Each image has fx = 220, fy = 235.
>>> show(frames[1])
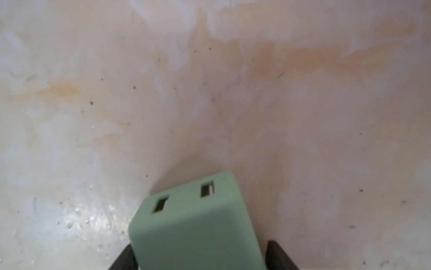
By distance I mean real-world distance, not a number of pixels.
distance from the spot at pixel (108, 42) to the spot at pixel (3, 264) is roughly four inches
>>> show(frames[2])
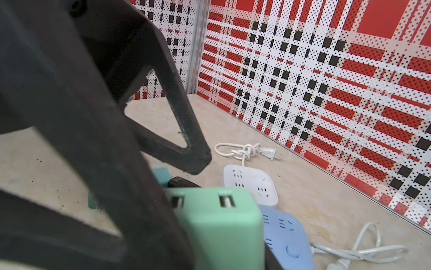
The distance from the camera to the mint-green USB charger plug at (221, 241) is three inches.
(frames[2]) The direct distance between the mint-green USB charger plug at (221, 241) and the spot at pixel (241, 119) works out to thirty inches.
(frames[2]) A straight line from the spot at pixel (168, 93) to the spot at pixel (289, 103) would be twenty-four inches long.
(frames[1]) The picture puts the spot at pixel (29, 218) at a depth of four inches.
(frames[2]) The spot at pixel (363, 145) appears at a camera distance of twenty-three inches.
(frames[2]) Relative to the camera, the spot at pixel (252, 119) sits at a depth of thirty-one inches.
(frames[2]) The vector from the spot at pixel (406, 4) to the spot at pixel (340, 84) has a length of seven inches.
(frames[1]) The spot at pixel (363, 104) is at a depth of four inches.
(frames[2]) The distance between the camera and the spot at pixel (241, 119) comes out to thirty-two inches.
